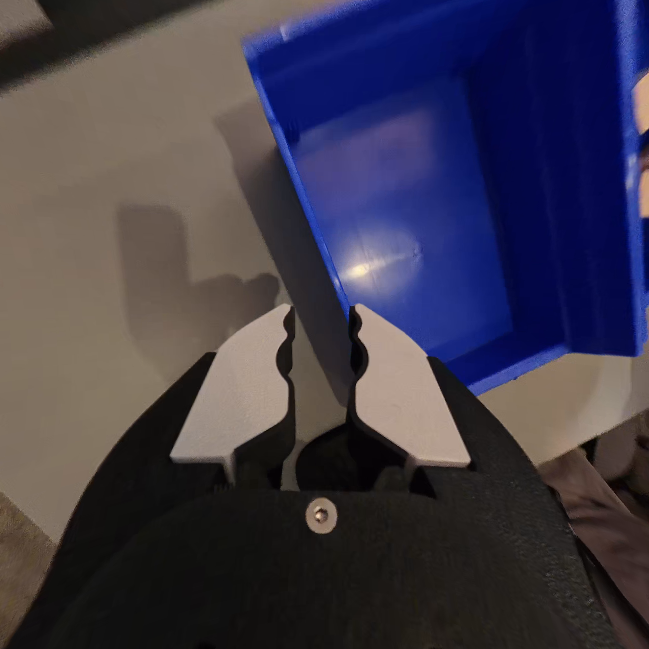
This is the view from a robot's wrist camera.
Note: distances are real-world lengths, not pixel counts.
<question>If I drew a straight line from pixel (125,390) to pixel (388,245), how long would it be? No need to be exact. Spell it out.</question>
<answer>Twenty-nine centimetres</answer>
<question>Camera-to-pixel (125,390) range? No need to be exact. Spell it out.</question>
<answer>Twenty-six centimetres</answer>
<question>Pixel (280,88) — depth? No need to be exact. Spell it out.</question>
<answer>Seventeen centimetres</answer>
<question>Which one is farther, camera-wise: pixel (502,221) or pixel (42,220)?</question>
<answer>Pixel (502,221)</answer>
